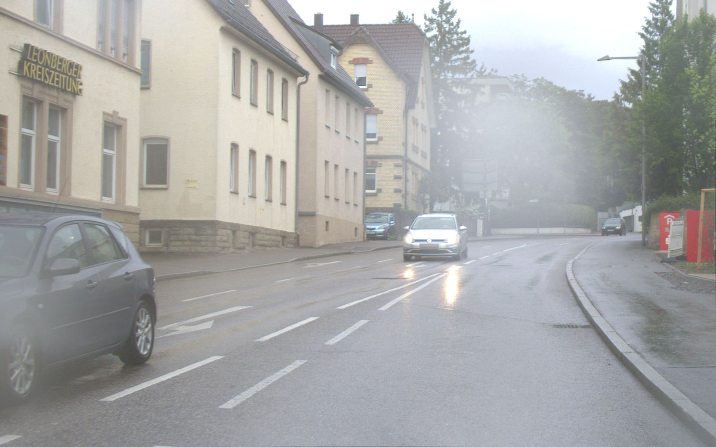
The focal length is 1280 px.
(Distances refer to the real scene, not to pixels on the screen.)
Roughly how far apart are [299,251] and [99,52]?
52.7 feet

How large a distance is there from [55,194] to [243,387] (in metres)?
17.4

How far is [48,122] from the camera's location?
27.2 metres

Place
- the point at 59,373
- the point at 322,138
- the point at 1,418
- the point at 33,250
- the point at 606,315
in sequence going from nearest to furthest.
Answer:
the point at 1,418, the point at 59,373, the point at 33,250, the point at 606,315, the point at 322,138

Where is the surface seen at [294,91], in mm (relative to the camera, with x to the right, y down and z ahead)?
(-2268, -4719, 47714)

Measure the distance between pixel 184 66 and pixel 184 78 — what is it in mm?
393

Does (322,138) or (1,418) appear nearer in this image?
(1,418)

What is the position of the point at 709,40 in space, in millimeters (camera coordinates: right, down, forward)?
(13469, -6751, 48710)

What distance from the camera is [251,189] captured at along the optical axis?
41.5 metres

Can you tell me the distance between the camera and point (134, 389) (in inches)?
409

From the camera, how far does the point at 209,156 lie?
129ft

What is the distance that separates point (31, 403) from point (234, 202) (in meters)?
30.5

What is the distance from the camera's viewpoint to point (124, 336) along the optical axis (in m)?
11.3

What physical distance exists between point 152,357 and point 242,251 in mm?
28509

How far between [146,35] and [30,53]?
21.8 feet

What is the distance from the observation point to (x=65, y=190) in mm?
28286

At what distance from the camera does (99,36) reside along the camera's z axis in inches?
1158

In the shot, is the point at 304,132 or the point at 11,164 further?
the point at 304,132

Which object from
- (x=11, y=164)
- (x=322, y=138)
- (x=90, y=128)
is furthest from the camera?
(x=322, y=138)

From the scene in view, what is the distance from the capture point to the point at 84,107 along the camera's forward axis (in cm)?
2863

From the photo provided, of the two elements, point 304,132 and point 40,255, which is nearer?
point 40,255

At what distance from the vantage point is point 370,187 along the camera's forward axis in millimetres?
60986

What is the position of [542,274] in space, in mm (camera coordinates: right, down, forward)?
(4355, 1295, 29794)
